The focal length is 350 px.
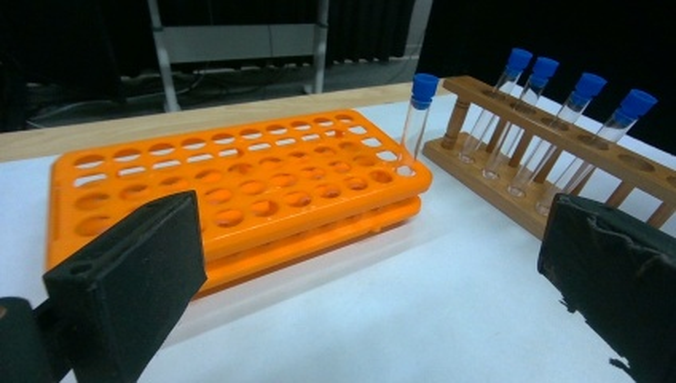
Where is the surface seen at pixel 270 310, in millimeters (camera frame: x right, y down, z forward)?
(-42, 73, 214)

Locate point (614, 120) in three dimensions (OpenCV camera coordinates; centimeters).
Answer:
(19.4, -5.0, 24.0)

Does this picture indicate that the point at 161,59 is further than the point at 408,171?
Yes

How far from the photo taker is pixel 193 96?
1.824m

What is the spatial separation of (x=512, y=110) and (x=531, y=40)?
1.068m

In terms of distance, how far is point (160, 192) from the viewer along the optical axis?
0.709 ft

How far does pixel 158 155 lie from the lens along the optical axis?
9.74 inches

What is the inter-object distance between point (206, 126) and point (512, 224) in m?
0.349

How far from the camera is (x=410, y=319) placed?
219mm

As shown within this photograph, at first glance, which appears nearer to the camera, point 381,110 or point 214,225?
point 214,225

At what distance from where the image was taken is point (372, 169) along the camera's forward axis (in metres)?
0.260

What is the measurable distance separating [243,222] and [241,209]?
11mm

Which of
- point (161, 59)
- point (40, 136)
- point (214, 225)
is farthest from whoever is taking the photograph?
point (161, 59)

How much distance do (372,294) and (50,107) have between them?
1.982m

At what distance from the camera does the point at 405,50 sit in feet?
8.848

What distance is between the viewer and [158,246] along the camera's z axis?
0.224 feet

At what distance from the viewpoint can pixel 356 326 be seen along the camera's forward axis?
0.212m
